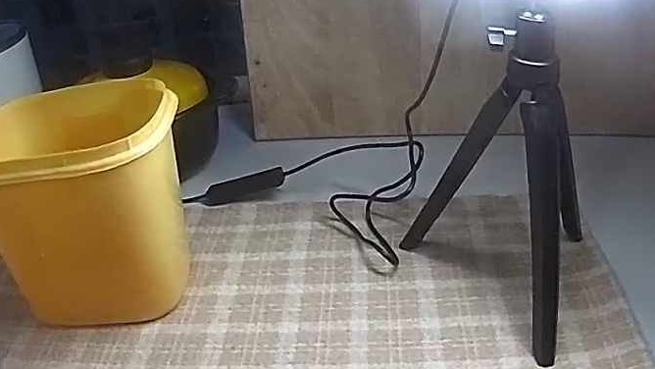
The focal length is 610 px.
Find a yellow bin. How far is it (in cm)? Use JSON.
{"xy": [70, 178], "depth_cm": 33.3}
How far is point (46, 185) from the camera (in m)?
0.34
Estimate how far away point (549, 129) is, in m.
0.32
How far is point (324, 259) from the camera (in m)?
0.46
